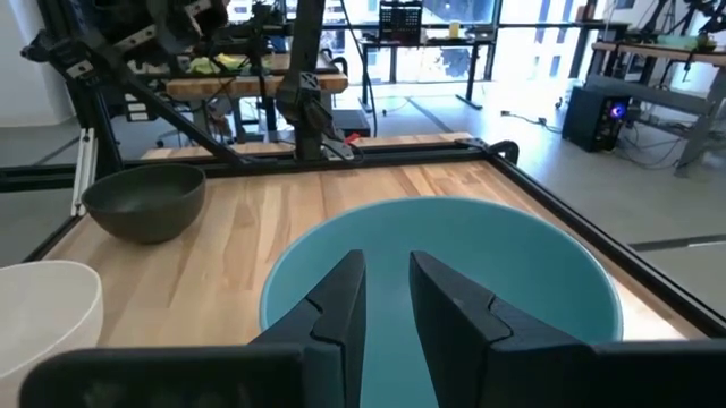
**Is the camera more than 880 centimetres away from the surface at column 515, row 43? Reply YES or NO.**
NO

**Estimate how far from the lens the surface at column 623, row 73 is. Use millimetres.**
3367

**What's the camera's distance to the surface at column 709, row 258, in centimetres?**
183.9

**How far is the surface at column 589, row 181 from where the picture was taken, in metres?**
2.631

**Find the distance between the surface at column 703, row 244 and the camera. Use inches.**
76.7

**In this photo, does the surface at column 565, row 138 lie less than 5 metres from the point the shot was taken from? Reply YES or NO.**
YES

